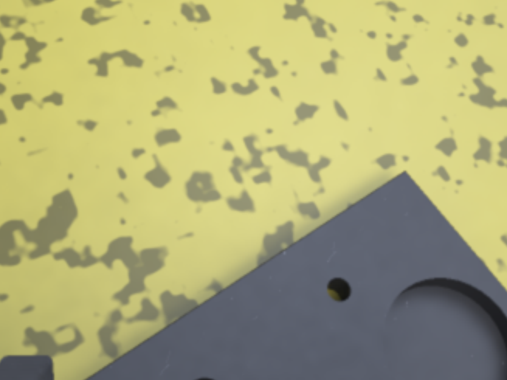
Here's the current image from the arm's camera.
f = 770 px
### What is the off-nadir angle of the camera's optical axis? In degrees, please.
27

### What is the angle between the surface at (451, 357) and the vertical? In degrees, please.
90

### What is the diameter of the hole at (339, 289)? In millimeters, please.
7

